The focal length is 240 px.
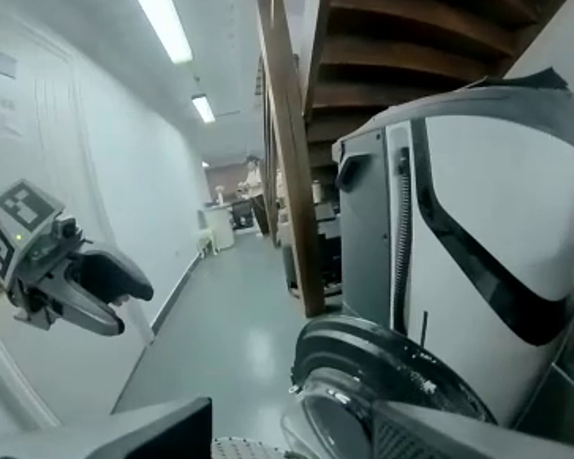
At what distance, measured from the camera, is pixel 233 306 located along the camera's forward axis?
6.456 ft

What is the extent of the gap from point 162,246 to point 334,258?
5.894 feet

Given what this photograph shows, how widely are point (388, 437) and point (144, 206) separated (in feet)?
8.356

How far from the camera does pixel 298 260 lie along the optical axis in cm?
149.5

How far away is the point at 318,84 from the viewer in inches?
50.80

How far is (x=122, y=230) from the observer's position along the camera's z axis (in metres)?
1.664

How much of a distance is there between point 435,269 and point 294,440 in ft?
1.483

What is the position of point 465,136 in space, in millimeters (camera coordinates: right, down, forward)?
(312, -181, 372)

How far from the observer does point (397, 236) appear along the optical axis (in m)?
0.549

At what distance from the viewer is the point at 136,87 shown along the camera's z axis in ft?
7.622

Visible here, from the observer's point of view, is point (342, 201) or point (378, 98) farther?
point (378, 98)

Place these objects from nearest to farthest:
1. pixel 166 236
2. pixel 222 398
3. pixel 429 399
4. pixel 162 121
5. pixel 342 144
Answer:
pixel 429 399, pixel 342 144, pixel 222 398, pixel 166 236, pixel 162 121

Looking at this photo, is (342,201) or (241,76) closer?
(342,201)

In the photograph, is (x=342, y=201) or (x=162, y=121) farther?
(x=162, y=121)

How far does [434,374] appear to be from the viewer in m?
0.209

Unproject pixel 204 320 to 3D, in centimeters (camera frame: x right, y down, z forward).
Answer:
(-68.6, 72.3, 179.8)

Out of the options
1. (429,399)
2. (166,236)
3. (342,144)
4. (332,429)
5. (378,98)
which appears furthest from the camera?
(166,236)

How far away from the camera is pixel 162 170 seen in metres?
2.824

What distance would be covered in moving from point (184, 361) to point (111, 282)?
1.379m

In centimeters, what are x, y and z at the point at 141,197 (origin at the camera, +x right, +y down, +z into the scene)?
(-136.7, -35.7, 212.3)

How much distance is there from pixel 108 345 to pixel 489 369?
1.719 meters

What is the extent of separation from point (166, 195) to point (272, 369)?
251.8 cm

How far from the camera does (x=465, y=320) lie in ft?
1.288
